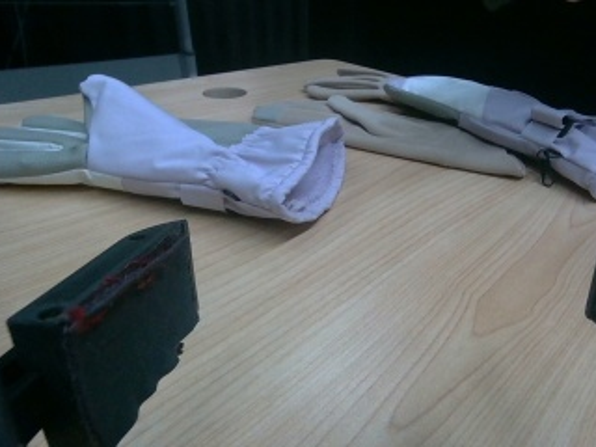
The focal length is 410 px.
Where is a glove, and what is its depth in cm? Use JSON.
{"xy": [256, 172], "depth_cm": 22.0}
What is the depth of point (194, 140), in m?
0.243
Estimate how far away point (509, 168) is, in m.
0.310
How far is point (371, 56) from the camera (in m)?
0.727
